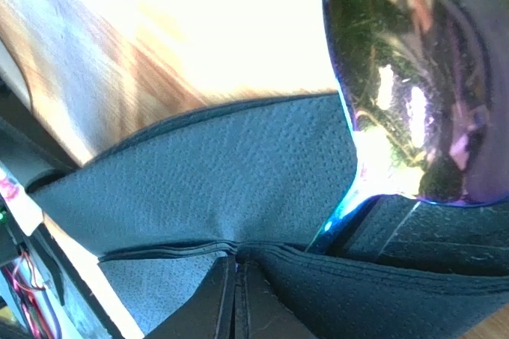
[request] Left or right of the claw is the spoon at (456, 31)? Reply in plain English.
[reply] From the hand's current position, the spoon at (456, 31) is to the right.
